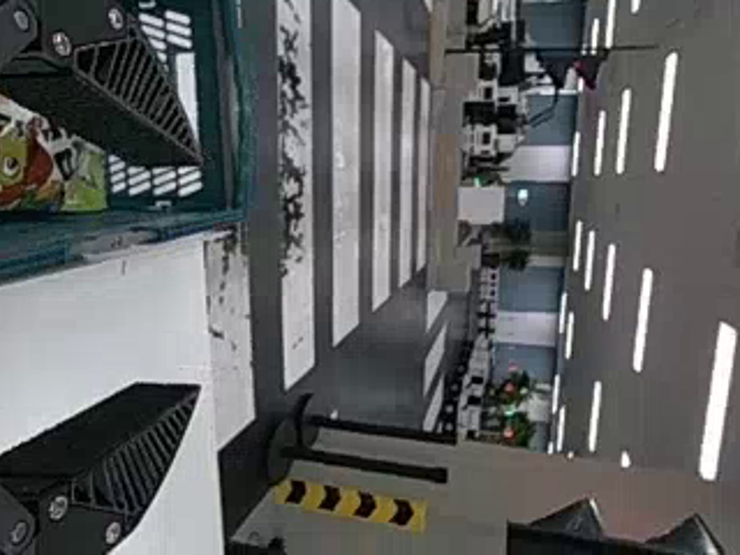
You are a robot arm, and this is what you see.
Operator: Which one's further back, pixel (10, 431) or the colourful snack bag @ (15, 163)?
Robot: pixel (10, 431)
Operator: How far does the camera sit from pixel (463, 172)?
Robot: 953 cm
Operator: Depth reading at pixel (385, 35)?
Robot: 408 cm
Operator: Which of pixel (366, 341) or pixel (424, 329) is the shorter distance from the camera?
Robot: pixel (366, 341)
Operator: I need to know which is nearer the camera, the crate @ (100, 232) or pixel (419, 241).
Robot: the crate @ (100, 232)
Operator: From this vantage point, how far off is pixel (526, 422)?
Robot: 1032 cm
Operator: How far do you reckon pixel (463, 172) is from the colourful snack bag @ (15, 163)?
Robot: 960 cm
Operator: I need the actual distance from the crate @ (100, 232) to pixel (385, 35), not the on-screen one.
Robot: 425 cm
